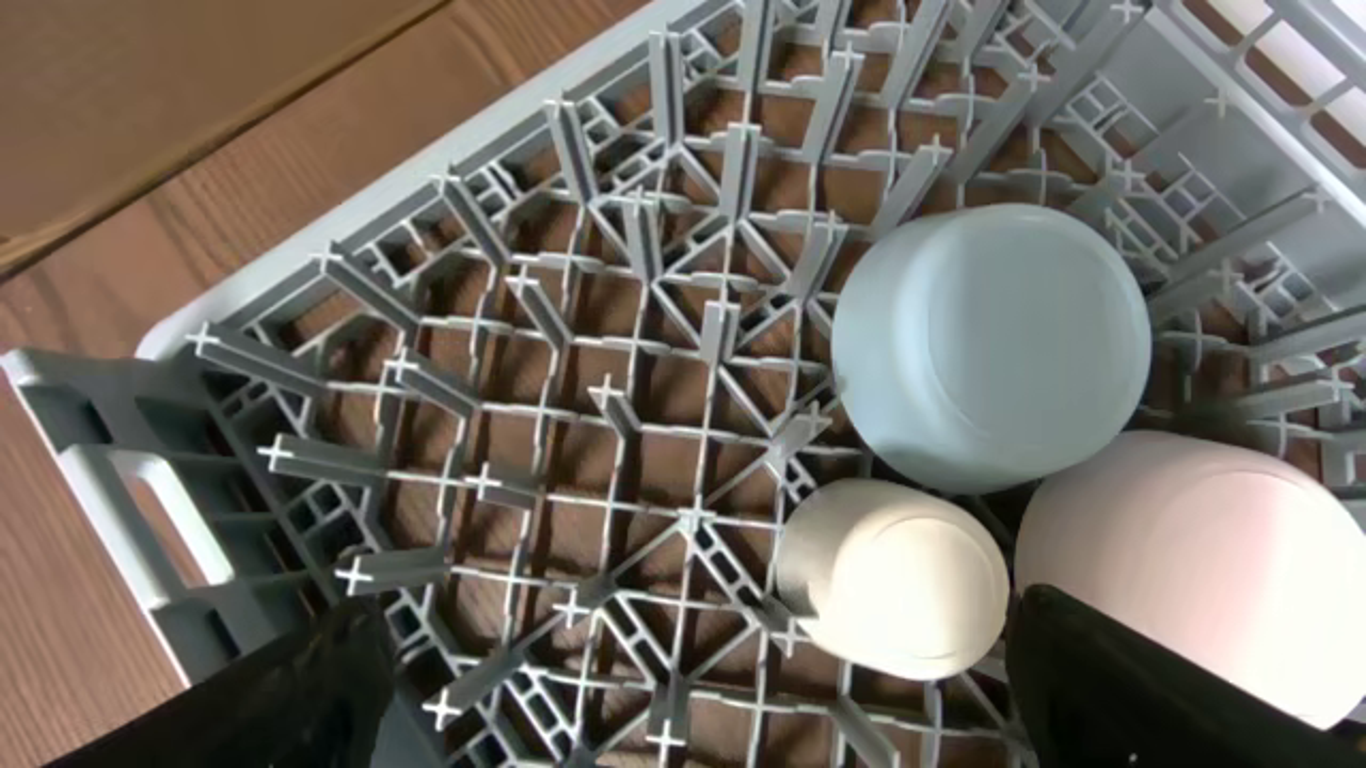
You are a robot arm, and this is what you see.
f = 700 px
If this photo were rotated 180 degrees, would the cup located at (897, 581) end up right of centre?

no

From which side should air be blown at the cup located at (897, 581) to move it toward the photo's middle, left or right?

right

